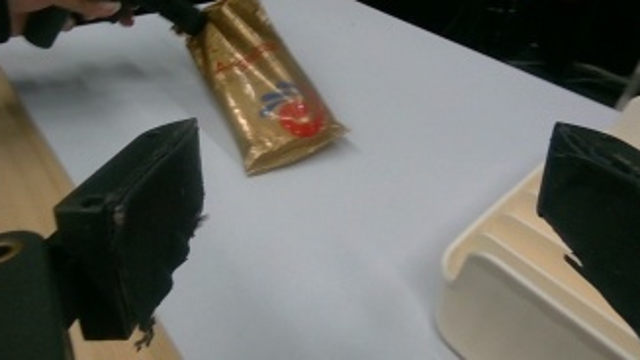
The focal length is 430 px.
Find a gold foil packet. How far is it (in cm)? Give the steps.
Location: (284, 122)
Edges: (220, 105), (293, 58)
Size in pixels = √((293 − 220)² + (105 − 58)²) = 87 px
Actual size ≈ 7.8 cm
Depth = focal length × actual size / size in pixels = 430 × 7.8 / 87 = 38.6 cm
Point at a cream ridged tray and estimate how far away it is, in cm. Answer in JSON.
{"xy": [523, 310], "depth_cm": 17.8}
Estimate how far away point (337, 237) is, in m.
0.30
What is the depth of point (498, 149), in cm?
40.1
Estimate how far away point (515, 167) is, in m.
0.38
